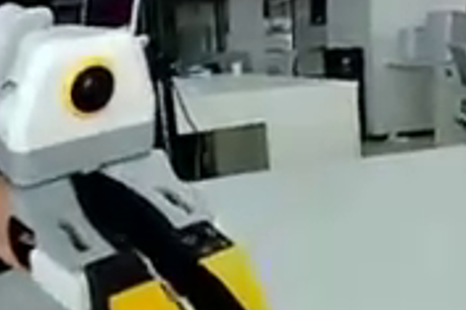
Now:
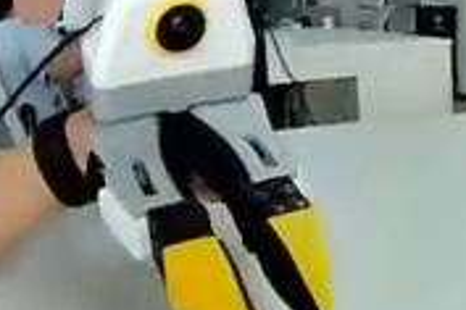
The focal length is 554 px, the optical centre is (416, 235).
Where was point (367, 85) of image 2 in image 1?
[275, 130]
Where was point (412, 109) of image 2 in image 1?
[320, 152]
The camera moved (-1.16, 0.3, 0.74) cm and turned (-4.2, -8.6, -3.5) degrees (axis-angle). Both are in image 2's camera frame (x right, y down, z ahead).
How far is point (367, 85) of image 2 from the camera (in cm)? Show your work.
Same point in image 1: (275, 130)
Lens distortion: too large to triangulate
Depth ≈ 202.8 cm
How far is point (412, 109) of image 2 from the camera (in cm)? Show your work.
Same point in image 1: (320, 152)
Lens distortion: small
Corrected for the turn = (320, 152) rotated by (4.2, 8.6, 3.5) degrees = (410, 108)
Disparity in x = 410 - 412 = -2 px, too small to triangulate
Depth ≈ 209.4 cm
